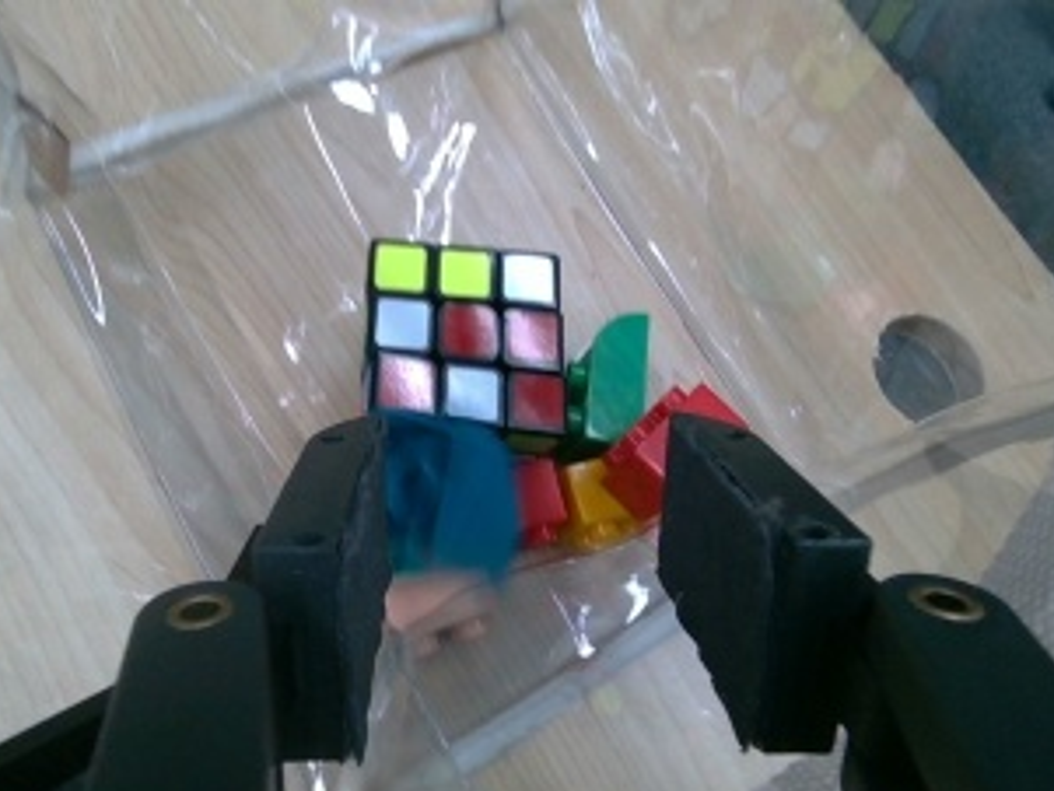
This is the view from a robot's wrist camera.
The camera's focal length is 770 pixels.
What's the scrambled puzzle cube at pixel <463, 362>'s width? Answer: 5.4 cm
Could you estimate how far the scrambled puzzle cube at pixel <463, 362> is from the camera? Answer: 21.0 cm
